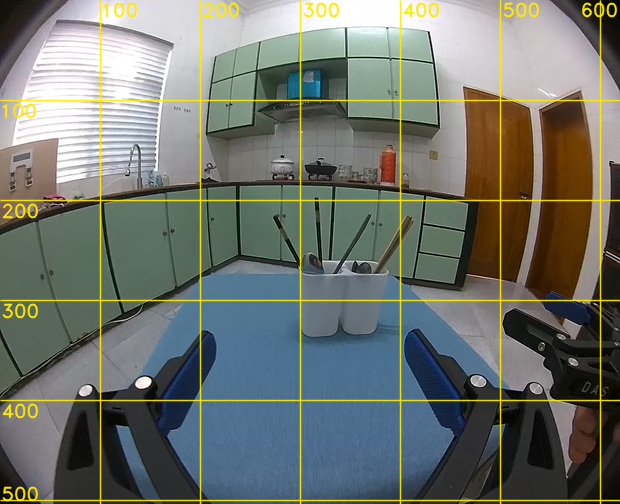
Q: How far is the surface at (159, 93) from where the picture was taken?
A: ~140 cm
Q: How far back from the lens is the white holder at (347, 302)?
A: ~40 cm
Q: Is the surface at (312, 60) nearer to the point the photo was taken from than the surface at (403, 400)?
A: no
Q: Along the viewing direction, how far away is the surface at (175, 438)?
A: ~18 cm
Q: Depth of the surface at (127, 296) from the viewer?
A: ~114 cm
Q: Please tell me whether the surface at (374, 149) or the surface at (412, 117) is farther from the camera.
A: the surface at (374, 149)
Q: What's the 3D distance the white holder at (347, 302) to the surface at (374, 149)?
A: ~213 cm
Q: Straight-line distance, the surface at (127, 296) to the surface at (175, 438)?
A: ~137 cm
